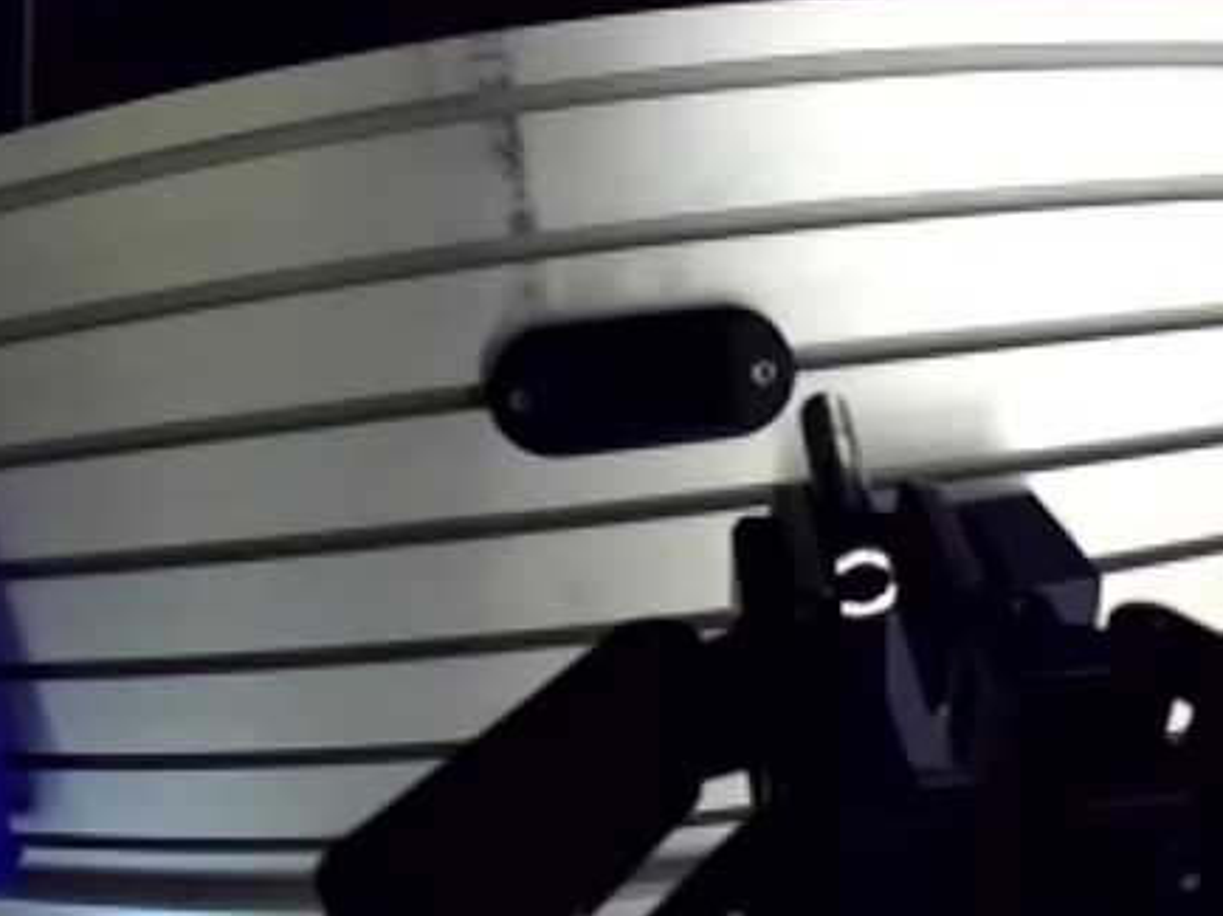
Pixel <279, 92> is 0 inches above the work surface.
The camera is 14 inches above the work surface.
